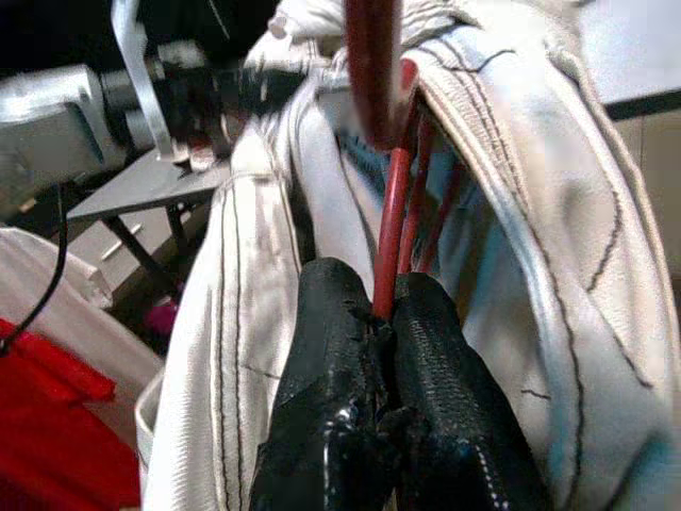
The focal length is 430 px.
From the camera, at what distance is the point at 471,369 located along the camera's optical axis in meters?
0.063

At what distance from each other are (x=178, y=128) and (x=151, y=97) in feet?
0.074

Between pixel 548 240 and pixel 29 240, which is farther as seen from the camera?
pixel 29 240

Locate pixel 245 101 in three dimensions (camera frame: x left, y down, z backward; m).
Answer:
(0.060, -0.088, -0.255)

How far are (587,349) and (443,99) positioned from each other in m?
0.059

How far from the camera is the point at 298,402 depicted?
6.0 cm

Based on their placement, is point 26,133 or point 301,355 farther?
point 26,133

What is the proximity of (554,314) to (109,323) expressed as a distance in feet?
2.916

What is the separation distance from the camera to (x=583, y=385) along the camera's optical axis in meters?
0.067

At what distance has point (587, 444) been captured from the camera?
0.214ft

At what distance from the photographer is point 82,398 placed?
30.87 inches

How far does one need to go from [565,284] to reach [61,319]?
0.935 m

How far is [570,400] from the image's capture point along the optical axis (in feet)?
0.221

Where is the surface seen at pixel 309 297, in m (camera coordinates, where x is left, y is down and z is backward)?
(0.007, 0.009, -0.078)

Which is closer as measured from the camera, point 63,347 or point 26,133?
point 26,133

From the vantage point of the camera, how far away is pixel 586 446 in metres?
0.065

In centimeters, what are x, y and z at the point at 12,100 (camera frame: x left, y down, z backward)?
(18.1, -8.1, -23.1)

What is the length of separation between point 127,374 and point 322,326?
902 millimetres

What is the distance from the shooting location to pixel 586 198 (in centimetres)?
8.7

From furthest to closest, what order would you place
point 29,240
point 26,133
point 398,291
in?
point 29,240
point 26,133
point 398,291

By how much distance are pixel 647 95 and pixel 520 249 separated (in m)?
0.289

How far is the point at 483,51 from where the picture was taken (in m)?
0.109

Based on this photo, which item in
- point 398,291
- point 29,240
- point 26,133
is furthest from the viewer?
point 29,240
